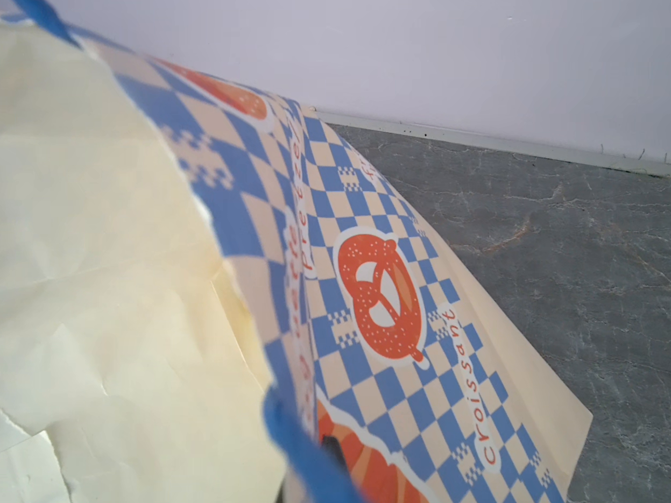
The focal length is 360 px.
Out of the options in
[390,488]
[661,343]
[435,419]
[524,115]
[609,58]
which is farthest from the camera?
[524,115]

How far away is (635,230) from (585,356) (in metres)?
0.170

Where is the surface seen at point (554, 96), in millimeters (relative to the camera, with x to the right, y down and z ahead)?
(271, -182, 470)

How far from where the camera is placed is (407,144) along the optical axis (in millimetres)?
502

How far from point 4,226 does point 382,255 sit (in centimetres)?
16.3

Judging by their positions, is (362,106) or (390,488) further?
(362,106)

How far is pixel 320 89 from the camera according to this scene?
52.5 cm

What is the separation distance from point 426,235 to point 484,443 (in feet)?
0.315

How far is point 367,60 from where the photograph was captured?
0.478 metres

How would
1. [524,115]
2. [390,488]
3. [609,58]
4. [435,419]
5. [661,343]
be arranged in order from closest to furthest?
[390,488], [435,419], [661,343], [609,58], [524,115]

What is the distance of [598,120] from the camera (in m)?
0.485

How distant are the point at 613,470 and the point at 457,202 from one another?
0.285 m

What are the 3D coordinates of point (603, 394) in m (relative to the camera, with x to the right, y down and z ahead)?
(0.254, 0.128, 0.362)

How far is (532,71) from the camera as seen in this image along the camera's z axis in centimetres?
45.0

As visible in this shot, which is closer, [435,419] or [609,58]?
[435,419]

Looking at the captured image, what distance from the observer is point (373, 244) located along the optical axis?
0.573ft

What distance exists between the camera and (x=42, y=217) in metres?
0.149

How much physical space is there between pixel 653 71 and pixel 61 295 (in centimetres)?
59.4

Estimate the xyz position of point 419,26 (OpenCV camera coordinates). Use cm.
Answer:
(9.7, -24.7, 43.2)

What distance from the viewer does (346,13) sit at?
436 mm

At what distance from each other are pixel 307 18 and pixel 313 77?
2.97 inches

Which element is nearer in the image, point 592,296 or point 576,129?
point 592,296

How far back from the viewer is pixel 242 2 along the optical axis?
0.450 m
